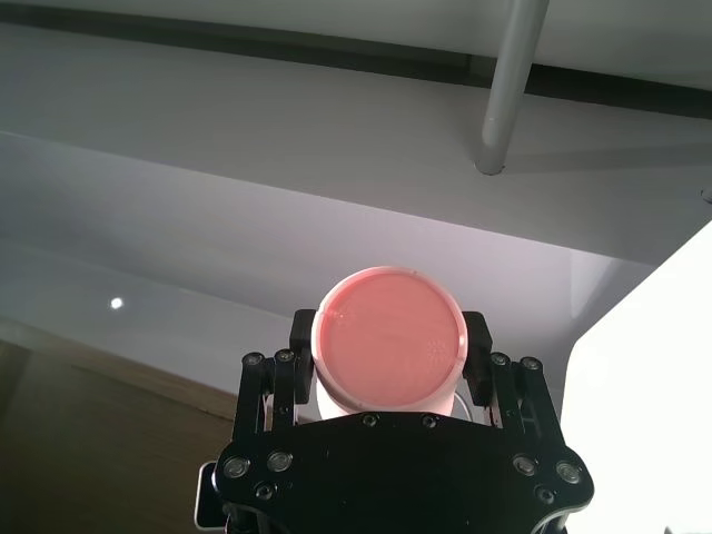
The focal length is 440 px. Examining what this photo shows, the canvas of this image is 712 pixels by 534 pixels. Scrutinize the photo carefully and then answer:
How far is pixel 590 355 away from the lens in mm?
689

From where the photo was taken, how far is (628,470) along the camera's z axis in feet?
1.584

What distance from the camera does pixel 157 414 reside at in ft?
3.540

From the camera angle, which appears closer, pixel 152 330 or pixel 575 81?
pixel 575 81

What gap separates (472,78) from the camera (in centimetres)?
90.7

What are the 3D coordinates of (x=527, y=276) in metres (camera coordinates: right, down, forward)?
(0.282, 0.008, 0.728)

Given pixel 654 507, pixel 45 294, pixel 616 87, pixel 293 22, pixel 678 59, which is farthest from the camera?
pixel 45 294

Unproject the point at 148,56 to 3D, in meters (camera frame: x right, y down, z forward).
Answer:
(-0.489, -0.502, 1.011)

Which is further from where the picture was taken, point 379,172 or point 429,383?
point 379,172

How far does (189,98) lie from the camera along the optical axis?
0.903m

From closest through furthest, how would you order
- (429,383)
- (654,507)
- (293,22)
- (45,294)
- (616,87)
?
(429,383) → (654,507) → (616,87) → (293,22) → (45,294)

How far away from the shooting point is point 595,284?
2.270 ft

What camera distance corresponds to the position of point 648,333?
514 millimetres

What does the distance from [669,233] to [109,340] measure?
127.7 centimetres

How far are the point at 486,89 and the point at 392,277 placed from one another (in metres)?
0.846

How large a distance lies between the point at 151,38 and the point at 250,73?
32.8 centimetres

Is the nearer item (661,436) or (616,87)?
(661,436)

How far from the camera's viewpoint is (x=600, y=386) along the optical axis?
619mm

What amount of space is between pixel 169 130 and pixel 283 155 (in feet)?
0.799

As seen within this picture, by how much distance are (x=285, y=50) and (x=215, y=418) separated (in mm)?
888

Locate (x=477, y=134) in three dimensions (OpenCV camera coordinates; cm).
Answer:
(21.8, -25.2, 80.1)

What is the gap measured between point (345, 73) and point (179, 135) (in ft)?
1.200

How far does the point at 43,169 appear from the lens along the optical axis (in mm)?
936
